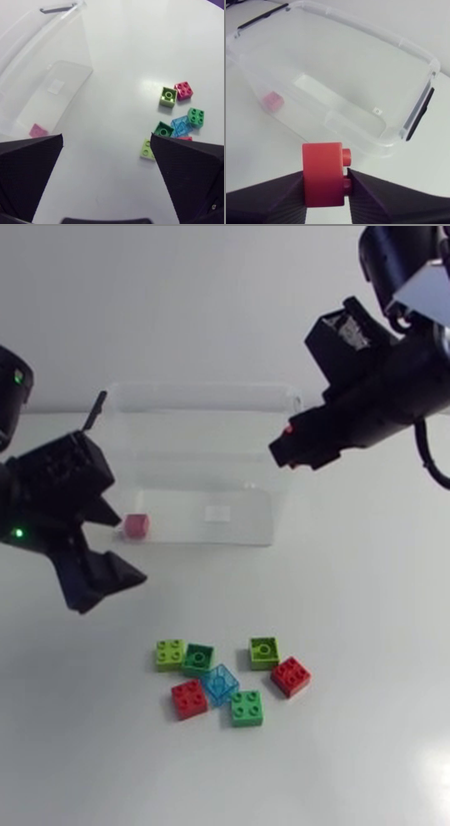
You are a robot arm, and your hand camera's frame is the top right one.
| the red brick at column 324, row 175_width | 21 mm. |
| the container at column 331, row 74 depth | 396 mm. |
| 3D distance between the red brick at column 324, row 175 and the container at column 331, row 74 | 327 mm. |
